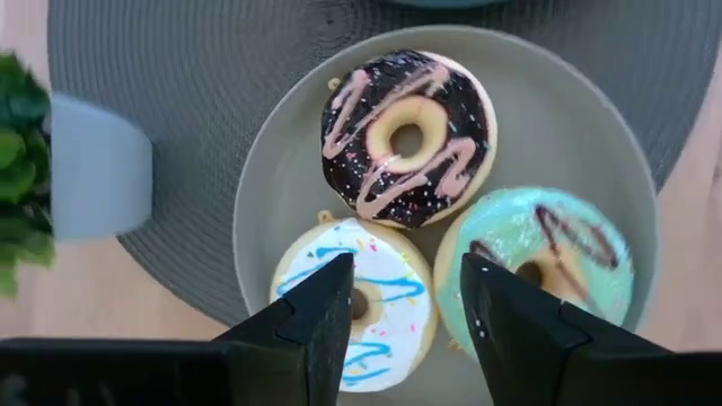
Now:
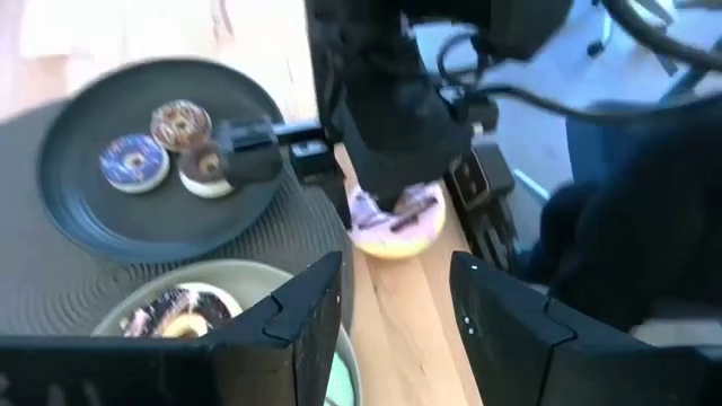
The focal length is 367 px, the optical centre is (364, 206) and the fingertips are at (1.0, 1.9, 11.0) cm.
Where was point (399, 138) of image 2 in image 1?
out of view
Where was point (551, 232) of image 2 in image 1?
out of view
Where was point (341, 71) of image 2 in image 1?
out of view
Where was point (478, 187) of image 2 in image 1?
out of view
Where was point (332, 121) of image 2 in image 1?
out of view
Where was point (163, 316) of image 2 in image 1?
[389, 89]
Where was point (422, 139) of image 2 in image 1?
out of view
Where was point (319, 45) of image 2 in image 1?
out of view
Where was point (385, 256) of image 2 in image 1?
out of view
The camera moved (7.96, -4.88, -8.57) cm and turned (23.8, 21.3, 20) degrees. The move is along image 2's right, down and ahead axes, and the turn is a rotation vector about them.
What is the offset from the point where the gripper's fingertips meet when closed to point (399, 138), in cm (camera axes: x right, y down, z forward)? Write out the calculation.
Same point in image 1: out of view, so can't triangulate
Depth by eye ≈ 16.3 cm
Right of the camera = (x − centre x) × depth / focal length = (399 − 364) × 16.3 / 367 = 1.6 cm
Down from the camera = (y − centre y) × depth / focal length = (138 − 206) × 16.3 / 367 = -3.0 cm
From the fingertips = (right, down, depth) − fingertips = (1.6, -3.0, 16.3) − (1.0, 1.9, 11.0) = (0.6, -4.9, 5.3) cm
Would the fingertips close on that exact spot? no
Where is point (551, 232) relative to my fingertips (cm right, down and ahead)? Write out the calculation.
Same point in image 1: out of view, so can't triangulate
Depth by eye ≈ 32.1 cm
Right of the camera = (x − centre x) × depth / focal length = (551 − 364) × 32.1 / 367 = 16.4 cm
Down from the camera = (y − centre y) × depth / focal length = (232 − 206) × 32.1 / 367 = 2.3 cm
From the fingertips = (right, down, depth) − fingertips = (16.4, 2.3, 32.1) − (1.0, 1.9, 11.0) = (15.4, 0.4, 21.1) cm
Would the fingertips close on that exact spot? no
